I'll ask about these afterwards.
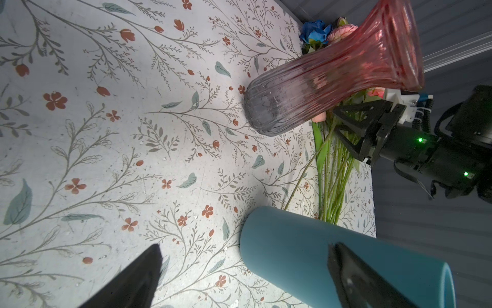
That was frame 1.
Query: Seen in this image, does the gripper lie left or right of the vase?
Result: Left.
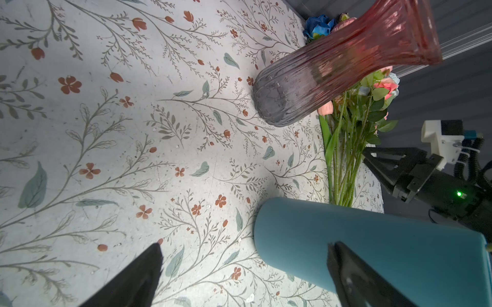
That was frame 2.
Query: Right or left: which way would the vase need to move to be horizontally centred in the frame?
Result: Left.
